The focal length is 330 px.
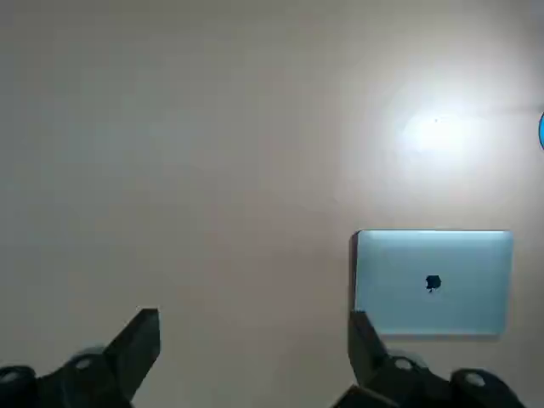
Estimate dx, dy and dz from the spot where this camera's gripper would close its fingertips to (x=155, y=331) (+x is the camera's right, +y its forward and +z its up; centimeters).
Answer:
(-4.3, -1.5, -0.3)

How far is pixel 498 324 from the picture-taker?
65.3 centimetres

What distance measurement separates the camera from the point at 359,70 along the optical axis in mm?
606

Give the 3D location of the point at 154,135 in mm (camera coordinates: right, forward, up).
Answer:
(-225, 621, 138)

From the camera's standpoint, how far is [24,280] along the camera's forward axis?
25.76 inches

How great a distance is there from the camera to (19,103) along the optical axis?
61.5cm

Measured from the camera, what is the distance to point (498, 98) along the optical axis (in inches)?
23.99

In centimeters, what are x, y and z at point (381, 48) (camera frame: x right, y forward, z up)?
(19.7, 60.1, 29.5)

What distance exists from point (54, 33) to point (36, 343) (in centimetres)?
60.8

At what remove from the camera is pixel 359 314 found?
13.0 centimetres

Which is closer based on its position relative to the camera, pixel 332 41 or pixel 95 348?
pixel 332 41

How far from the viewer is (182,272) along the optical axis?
650 mm

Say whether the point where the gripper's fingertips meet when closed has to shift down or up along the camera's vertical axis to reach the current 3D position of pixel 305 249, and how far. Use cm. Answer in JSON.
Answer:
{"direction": "down", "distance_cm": 2.9}

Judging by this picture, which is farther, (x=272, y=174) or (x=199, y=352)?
(x=199, y=352)

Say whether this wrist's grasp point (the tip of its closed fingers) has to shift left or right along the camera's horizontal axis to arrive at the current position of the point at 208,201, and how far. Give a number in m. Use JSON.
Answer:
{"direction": "left", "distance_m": 0.116}

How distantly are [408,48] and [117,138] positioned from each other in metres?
0.566

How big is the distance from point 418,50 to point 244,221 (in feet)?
1.485

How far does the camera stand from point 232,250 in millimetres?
644

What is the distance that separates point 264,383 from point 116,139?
569mm

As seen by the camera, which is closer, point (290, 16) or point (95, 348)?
point (290, 16)

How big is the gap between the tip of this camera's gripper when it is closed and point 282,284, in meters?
0.506

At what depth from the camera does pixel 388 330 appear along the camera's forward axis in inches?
25.80

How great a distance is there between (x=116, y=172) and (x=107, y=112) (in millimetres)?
112

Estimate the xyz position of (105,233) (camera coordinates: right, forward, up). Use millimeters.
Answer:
(-328, 642, -48)

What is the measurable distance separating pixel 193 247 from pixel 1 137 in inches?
16.54
